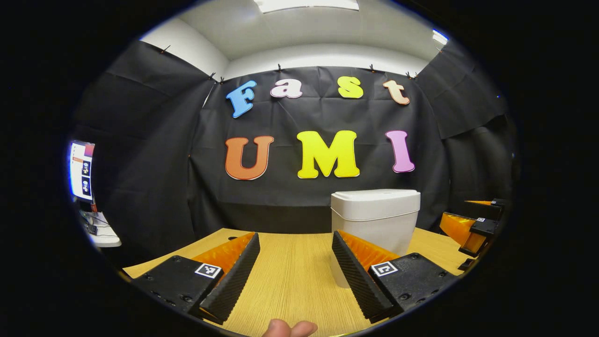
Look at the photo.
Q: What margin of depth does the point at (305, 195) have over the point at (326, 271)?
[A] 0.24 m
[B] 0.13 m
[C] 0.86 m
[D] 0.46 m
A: D
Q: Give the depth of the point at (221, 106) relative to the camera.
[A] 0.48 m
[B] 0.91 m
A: B
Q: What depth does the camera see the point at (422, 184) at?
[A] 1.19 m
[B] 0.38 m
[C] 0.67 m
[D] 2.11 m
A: C
